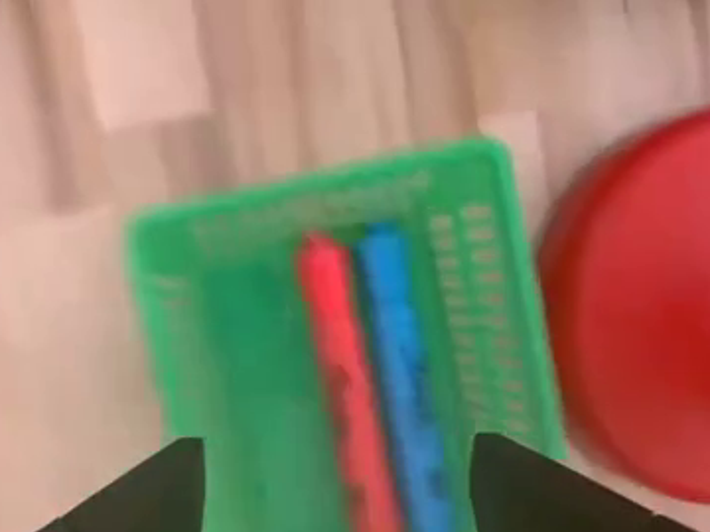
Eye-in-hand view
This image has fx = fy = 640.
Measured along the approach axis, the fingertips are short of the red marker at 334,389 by 11.6 cm.
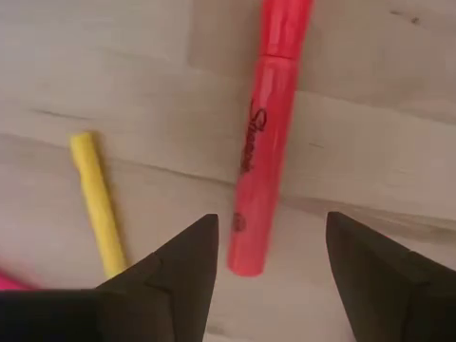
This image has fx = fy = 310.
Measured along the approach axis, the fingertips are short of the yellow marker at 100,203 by 3.2 cm.
